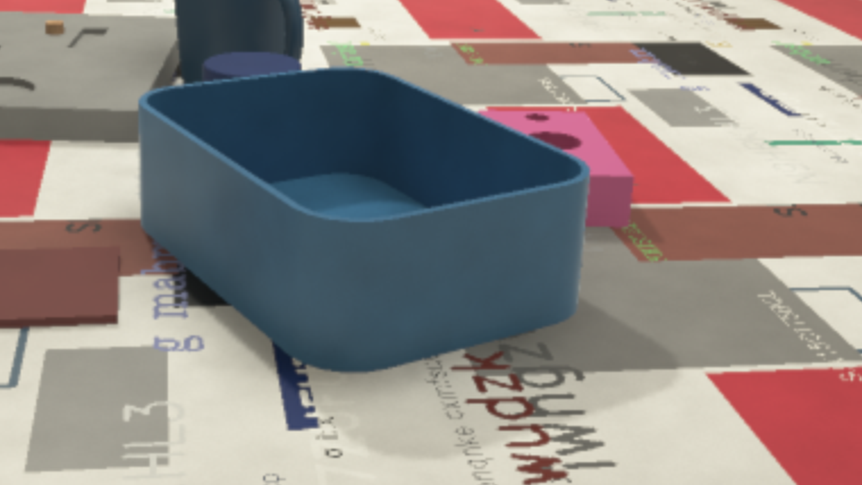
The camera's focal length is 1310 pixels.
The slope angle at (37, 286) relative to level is 0 degrees.
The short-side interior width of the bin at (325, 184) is 11.4 cm.
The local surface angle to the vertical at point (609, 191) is 0 degrees.
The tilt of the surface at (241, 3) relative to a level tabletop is 86 degrees.
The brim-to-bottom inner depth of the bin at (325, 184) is 5.1 cm.
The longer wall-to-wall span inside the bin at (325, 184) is 16.7 cm.
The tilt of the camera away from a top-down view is 68 degrees.
